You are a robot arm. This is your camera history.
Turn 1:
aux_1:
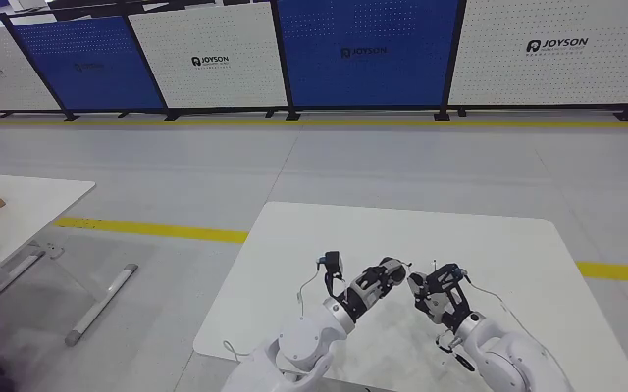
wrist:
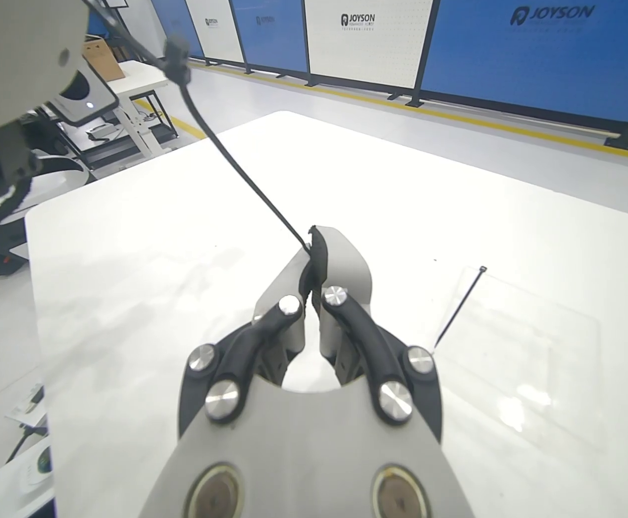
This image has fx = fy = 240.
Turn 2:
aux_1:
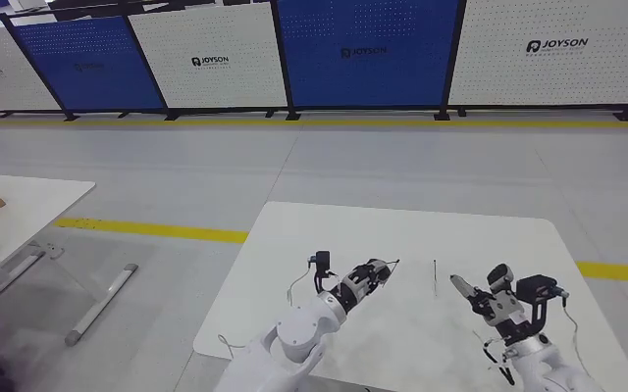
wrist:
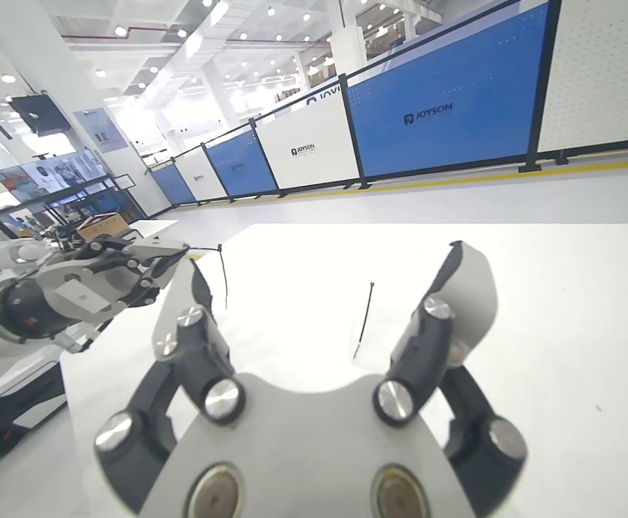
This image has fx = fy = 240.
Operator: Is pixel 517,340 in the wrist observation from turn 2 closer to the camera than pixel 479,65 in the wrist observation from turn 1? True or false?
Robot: true
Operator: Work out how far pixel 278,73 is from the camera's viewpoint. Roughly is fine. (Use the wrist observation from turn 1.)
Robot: 111 in
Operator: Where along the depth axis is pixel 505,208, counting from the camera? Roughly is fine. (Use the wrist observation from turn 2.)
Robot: 57 in
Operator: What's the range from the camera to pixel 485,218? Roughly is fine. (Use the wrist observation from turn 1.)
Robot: 11 in
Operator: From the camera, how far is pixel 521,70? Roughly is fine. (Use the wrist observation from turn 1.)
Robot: 57 in
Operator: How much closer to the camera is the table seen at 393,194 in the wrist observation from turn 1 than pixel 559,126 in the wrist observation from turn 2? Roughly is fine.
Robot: 44 in
